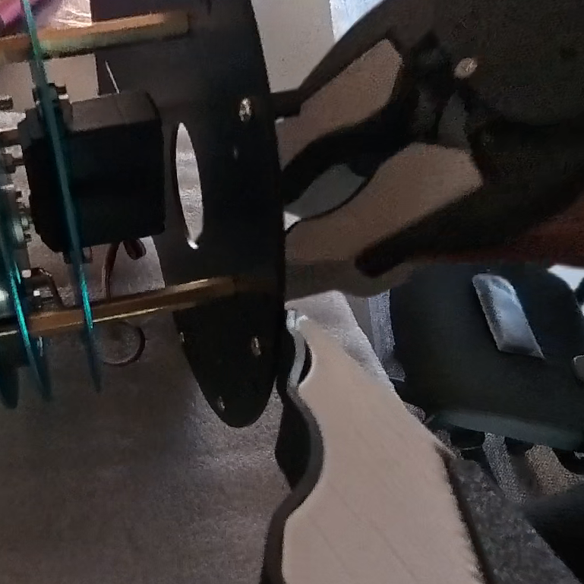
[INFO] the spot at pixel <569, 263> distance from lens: 25.5 centimetres
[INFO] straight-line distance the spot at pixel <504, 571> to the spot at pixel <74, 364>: 18.9 centimetres
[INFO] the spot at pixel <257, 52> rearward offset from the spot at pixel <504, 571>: 5.2 centimetres
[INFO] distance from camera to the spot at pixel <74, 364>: 23.0 centimetres
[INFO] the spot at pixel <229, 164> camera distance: 15.2 centimetres
